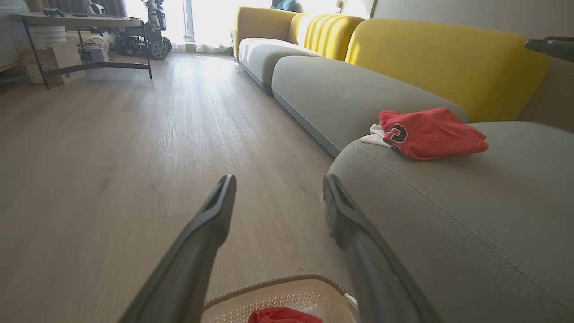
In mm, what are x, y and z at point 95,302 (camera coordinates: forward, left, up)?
(475, 433, -338)

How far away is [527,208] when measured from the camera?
36.0 cm

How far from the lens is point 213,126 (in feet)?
4.186

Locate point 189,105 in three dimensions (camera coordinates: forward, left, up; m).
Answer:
(1.511, 0.665, 0.338)

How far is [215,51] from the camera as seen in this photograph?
342.2 centimetres

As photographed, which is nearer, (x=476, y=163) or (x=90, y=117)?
(x=476, y=163)

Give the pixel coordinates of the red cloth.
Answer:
[282, 316]

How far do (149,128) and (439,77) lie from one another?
1538 millimetres

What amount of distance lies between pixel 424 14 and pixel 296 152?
4.187ft

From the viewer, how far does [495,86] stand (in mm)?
904

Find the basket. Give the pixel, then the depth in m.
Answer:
(278, 293), 0.423 m

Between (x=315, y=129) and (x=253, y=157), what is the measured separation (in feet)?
1.253

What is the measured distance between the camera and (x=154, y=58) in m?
2.683

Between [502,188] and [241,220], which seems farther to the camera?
[241,220]

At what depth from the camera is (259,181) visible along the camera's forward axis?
909 millimetres

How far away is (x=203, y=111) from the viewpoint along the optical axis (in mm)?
1444

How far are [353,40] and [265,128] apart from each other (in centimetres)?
98.8

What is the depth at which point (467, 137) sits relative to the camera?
0.444 meters

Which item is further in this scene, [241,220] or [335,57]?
[335,57]
